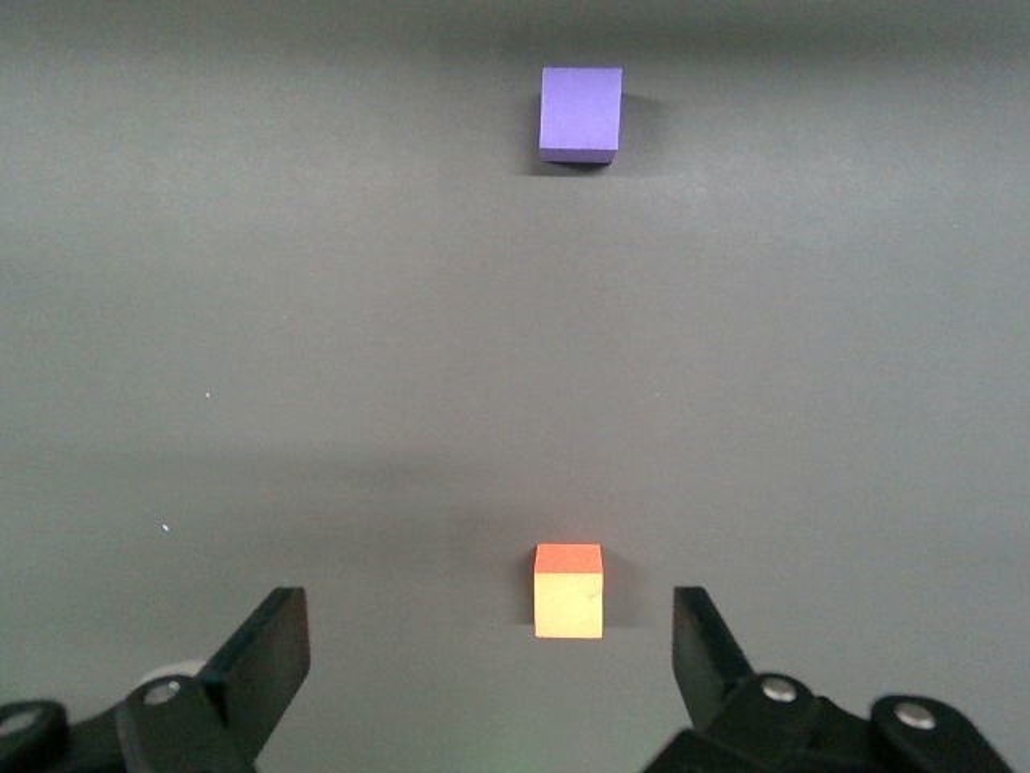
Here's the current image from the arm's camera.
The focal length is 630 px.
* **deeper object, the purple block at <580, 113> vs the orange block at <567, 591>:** orange block
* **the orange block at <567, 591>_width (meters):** 0.063
